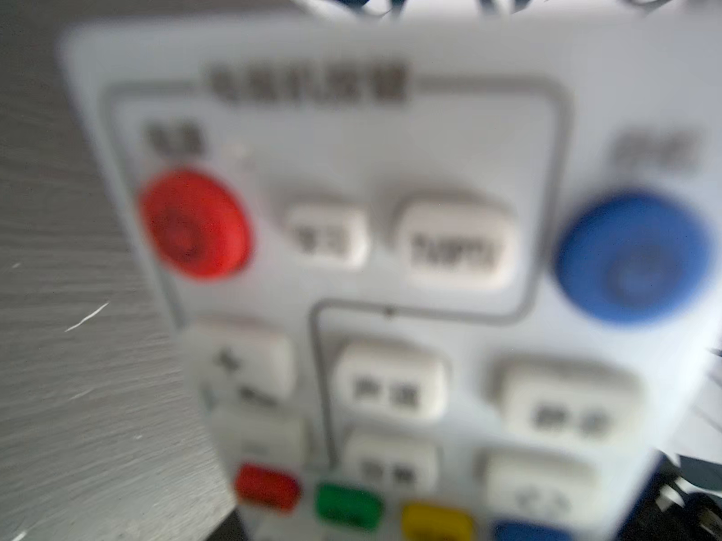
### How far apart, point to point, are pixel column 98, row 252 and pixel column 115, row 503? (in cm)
approximately 16.0 cm

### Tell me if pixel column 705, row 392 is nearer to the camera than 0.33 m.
no

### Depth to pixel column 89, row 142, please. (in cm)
approximately 23.0 cm

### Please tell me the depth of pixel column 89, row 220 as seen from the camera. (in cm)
approximately 22.9 cm

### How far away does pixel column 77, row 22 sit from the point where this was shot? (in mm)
approximately 228 mm

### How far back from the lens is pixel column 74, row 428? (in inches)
approximately 8.7 in

